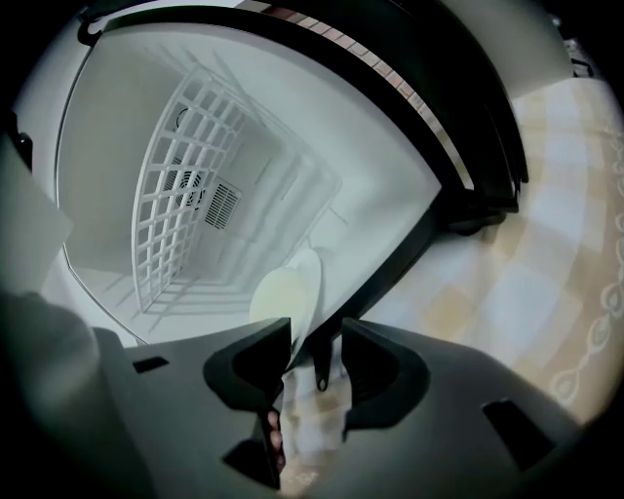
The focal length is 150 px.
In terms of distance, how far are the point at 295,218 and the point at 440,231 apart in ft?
0.785

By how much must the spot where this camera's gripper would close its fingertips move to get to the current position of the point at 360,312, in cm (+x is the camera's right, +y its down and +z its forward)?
(5.4, 1.3, 3.1)

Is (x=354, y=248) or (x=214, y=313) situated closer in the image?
(x=354, y=248)

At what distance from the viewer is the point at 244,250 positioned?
0.309 meters

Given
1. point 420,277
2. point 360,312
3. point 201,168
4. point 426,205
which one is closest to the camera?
point 426,205

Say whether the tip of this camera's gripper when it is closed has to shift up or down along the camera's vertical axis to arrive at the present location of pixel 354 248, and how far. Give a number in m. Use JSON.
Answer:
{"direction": "up", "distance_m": 0.052}

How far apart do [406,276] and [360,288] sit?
0.172 ft

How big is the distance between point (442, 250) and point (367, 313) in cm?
9.4

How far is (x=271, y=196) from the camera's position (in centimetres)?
27.0

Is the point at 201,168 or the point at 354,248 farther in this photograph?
the point at 201,168

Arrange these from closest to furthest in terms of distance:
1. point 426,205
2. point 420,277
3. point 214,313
point 426,205
point 420,277
point 214,313

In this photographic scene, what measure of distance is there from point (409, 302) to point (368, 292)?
3.9cm

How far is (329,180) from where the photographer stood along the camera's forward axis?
26.3 centimetres

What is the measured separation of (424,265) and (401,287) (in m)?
0.031

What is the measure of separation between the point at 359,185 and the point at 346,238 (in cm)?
7.7

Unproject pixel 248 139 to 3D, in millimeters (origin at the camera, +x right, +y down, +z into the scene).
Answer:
(-118, -195, 220)

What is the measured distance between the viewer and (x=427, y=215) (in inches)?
3.79

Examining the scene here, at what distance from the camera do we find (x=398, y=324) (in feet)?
0.361

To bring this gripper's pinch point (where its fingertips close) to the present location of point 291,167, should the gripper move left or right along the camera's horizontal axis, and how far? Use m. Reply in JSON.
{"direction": "left", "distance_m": 0.034}

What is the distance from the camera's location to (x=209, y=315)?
26.3 centimetres

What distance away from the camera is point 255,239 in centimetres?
30.1

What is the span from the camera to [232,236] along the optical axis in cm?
29.3

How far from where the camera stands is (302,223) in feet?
0.970

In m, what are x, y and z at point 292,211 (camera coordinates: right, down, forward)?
(-0.040, -0.071, 0.285)

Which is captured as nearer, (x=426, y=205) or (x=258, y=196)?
(x=426, y=205)

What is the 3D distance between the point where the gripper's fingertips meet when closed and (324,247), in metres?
0.099

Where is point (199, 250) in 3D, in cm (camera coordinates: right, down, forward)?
(-26.6, 0.9, 29.6)
